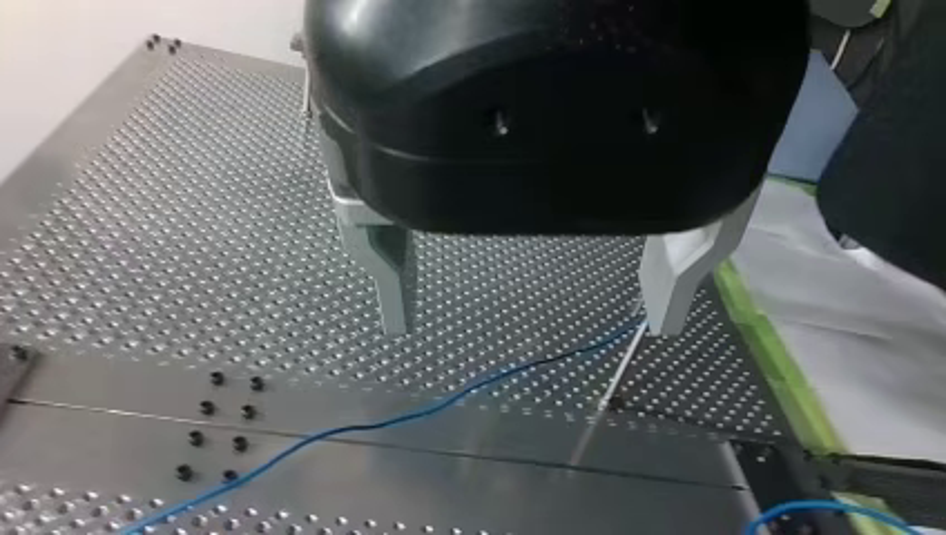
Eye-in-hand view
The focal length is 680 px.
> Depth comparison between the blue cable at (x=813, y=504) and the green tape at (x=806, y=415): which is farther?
The green tape.
